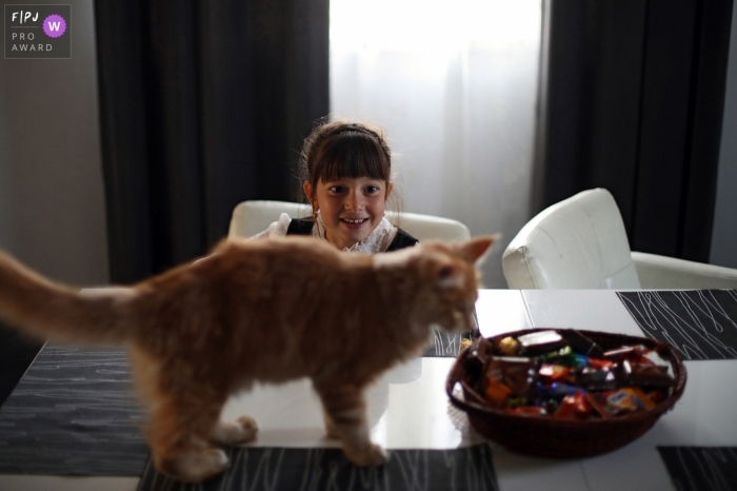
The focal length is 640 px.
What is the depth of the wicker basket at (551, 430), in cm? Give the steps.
Edges: (455, 407), (687, 371)
Actual span ~ 28.0 cm
Span in pixels = sqrt((687 - 455)**2 + (407 - 371)**2) = 235 px
Distance = focal length * actual span / span in pixels = 640 * 28.0 / 235 = 76.3 cm
